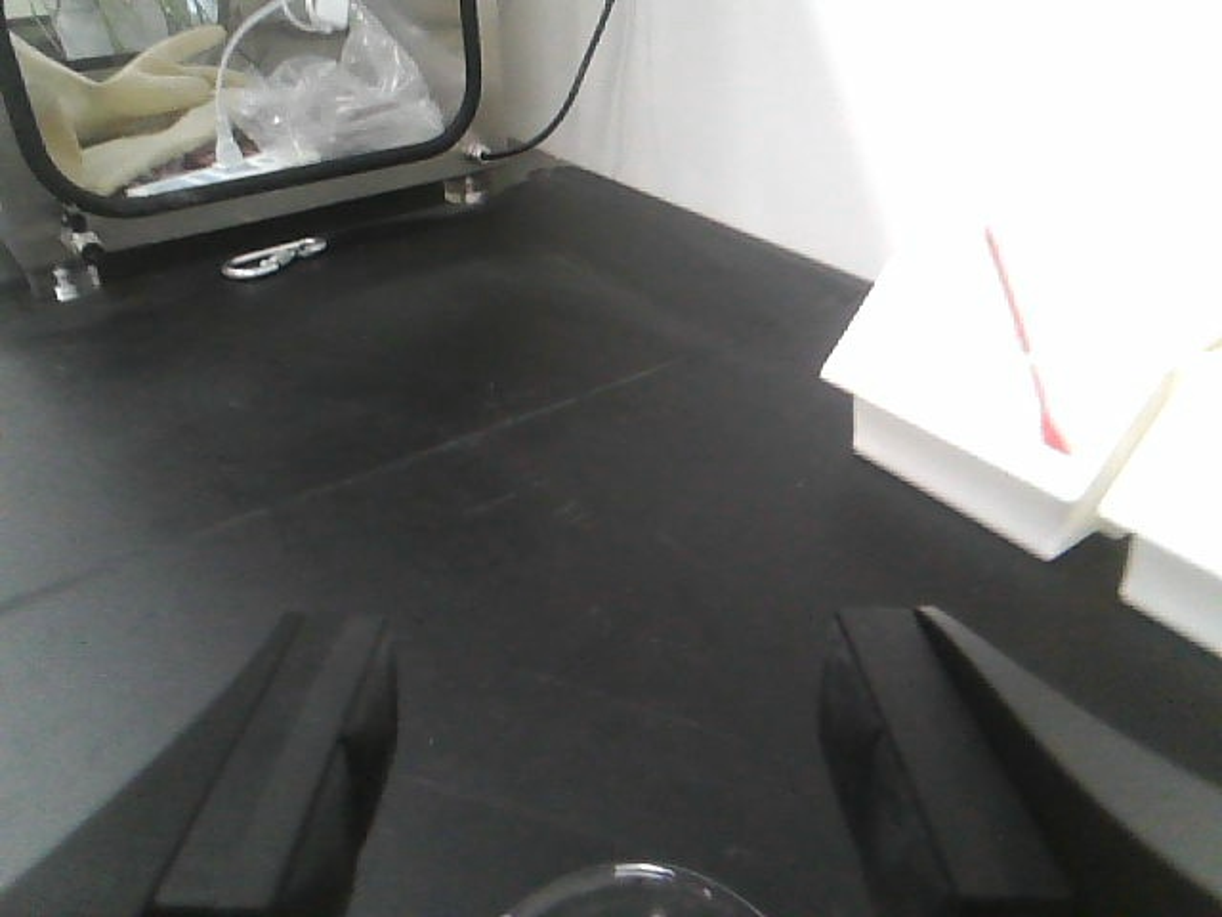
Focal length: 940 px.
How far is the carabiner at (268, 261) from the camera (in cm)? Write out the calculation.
True span: about 9.6 cm
Edge pixels: (222, 273), (326, 247)
Span in pixels = sqrt((326 - 222)^2 + (273 - 247)^2) = 107 px
Depth = focal length * true span / span in pixels = 940 * 9.6 / 107 = 84.3 cm
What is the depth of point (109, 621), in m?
0.45
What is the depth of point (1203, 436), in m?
0.42
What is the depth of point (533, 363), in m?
0.68
